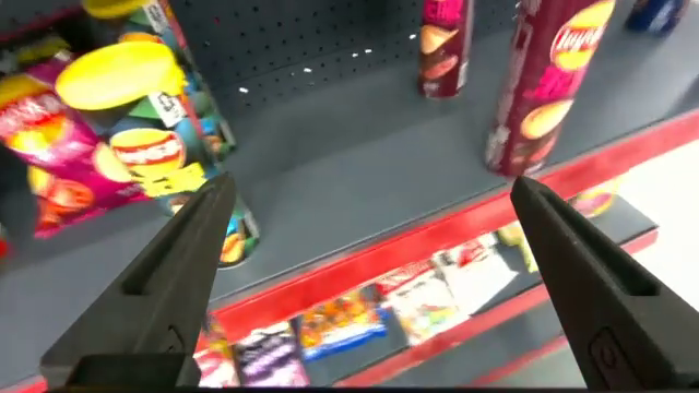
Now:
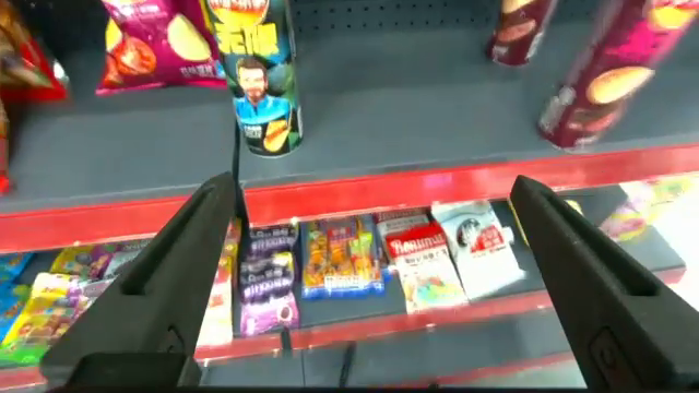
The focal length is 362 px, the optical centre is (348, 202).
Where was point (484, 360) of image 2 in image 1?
[500, 360]
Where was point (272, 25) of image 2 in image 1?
[194, 164]
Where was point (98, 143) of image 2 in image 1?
[50, 297]
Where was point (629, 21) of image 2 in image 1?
[539, 67]
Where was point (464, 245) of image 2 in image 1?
[450, 263]
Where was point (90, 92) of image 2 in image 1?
[30, 236]
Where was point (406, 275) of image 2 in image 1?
[402, 309]
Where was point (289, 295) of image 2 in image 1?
[293, 362]
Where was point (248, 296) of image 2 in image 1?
[250, 374]
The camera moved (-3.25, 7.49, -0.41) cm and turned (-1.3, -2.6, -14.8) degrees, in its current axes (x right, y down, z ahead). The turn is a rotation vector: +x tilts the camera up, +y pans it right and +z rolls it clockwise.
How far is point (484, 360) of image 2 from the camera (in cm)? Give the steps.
Match in image 1: (500, 360)
Lens distortion: small
With the camera's turn undone = (500, 360) rotated by (1.3, 2.6, 14.8) degrees = (473, 389)
Parallax in y = 389 - 360 = 29 px
Pixels from centre = 389 - 202 = 187 px
Depth = (focal length × move down - pixels from centre × move ahead) / parallax = (362 × 7.49 - 187 × (-0.41)) / 29 = (2711.38 - (-76.67)) / 29 = 2788.05 / 29 = 96.1 cm
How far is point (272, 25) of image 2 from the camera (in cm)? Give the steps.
Match in image 1: (194, 164)
Lens distortion: small
With the camera's turn undone = (194, 164) rotated by (1.3, 2.6, 14.8) degrees = (228, 121)
Parallax in y = 121 - 25 = 96 px
Pixels from centre = 121 - 202 = -81 px
Depth = (focal length × move down - pixels from centre × move ahead) / parallax = (362 × 7.49 - (-81) × (-0.41)) / 96 = (2711.38 - 33.21) / 96 = 2678.17 / 96 = 27.9 cm
